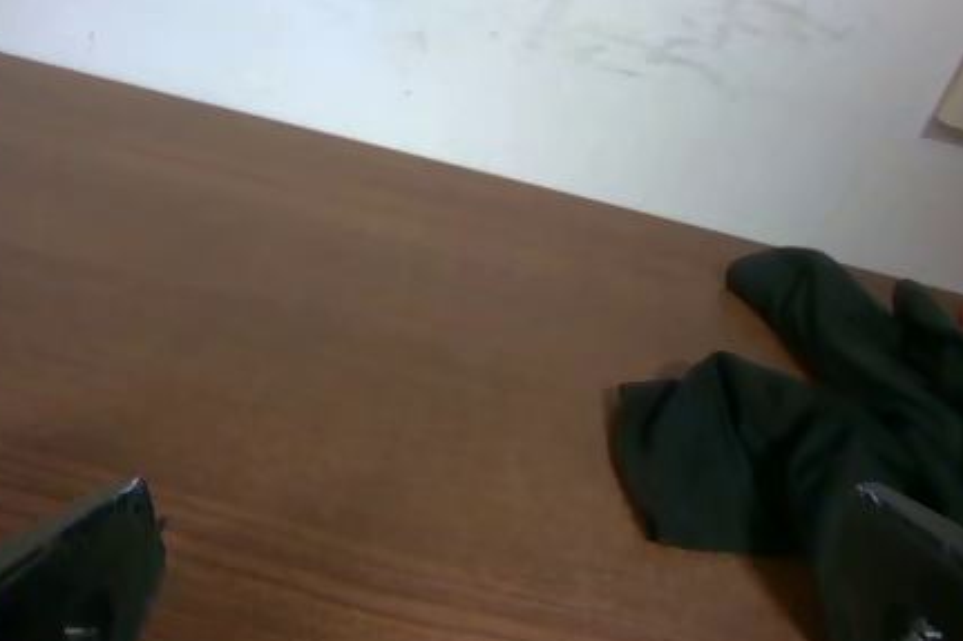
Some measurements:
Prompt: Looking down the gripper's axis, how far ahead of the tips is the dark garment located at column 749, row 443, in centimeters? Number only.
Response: 22.3

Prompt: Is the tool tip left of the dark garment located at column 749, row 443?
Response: Yep.

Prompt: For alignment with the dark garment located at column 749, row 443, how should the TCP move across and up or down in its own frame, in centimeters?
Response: right 12.7, down 16.9

